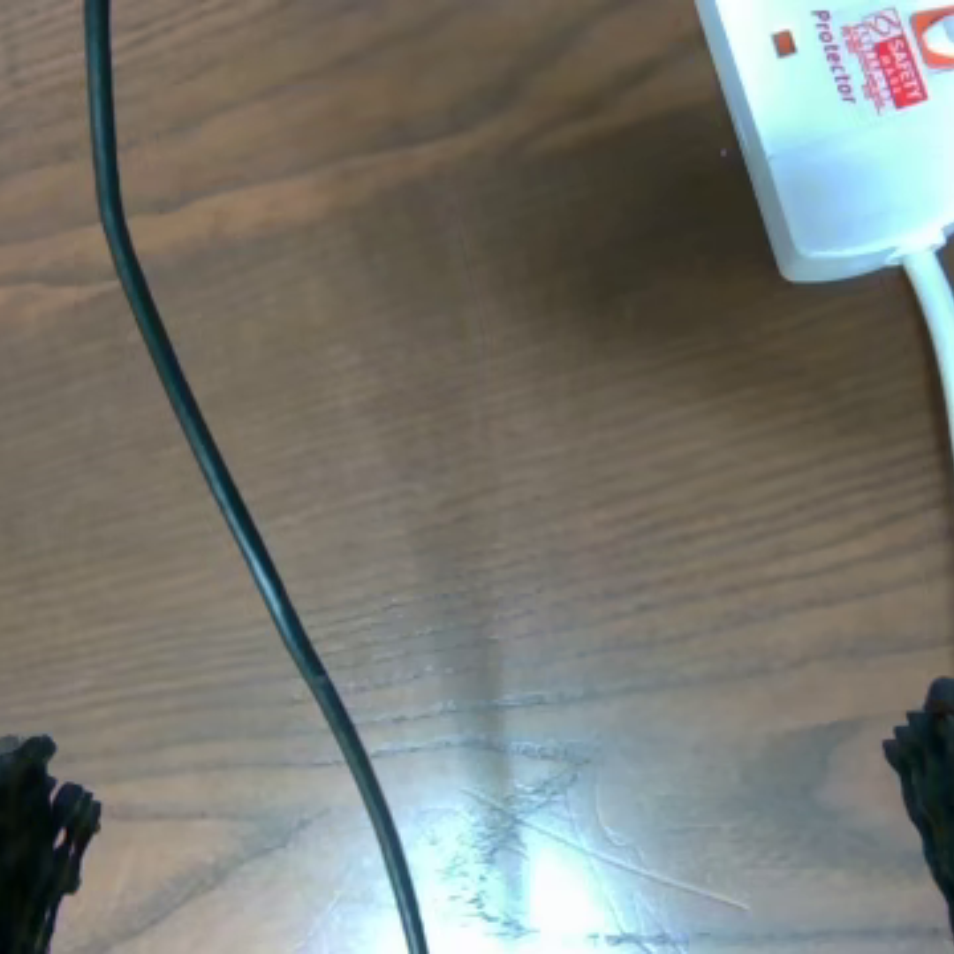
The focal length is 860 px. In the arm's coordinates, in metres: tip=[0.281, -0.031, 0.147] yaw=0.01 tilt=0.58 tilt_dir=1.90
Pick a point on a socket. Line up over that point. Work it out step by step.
Socket: at (870, 112)
Spot straight below the gripper: (562, 660)
Error right in the image ≈ 0.081 m
Error up in the image ≈ 0.140 m
Image right, in the arm's axes = (cos(yaw), sin(yaw)) = (cos(0.01), sin(0.01)) = (1.000, 0.010)
Image up, in the arm's axes = (-sin(yaw), cos(yaw)) = (-0.010, 1.000)
Move = error right × image right + error up × image up = 0.081 × (1.000, 0.010) + 0.140 × (-0.010, 1.000) = (0.080, 0.141) m
Target = tip + move = (0.281, -0.031) + (0.080, 0.141) = (0.361, 0.110) m
Distance to move = √(0.080² + 0.141²) = 0.162 m
Lined up before the move (within 0.02 m)? 0.162 ≥ 0.02, so no
